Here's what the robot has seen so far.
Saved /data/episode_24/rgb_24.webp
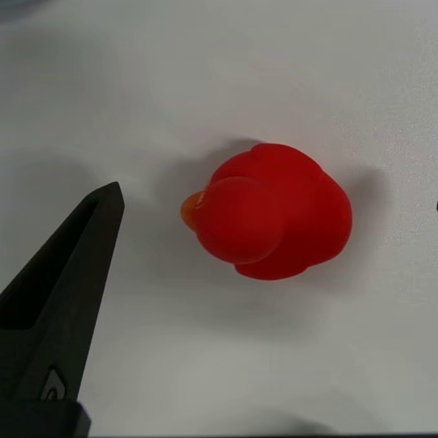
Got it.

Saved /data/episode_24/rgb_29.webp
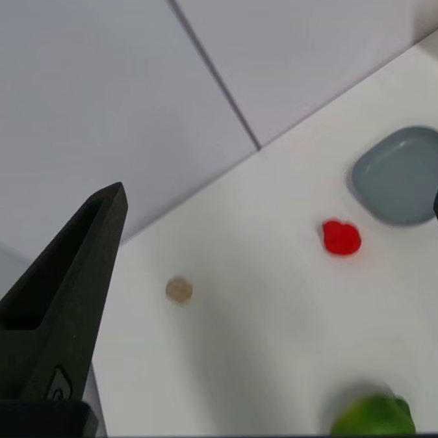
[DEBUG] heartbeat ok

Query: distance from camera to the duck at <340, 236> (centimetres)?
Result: Its depth is about 53.0 centimeters.
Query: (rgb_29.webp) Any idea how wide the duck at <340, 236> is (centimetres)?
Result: 5.1 centimeters
